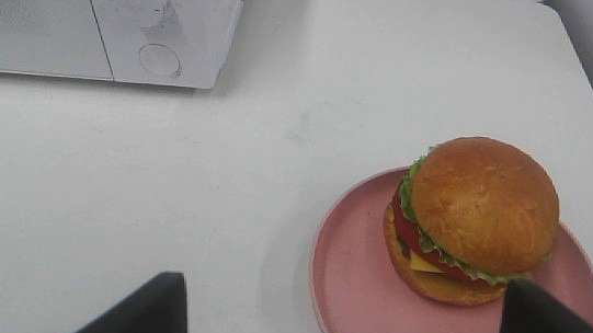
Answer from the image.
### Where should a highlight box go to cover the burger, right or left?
right

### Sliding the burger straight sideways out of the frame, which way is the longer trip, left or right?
left

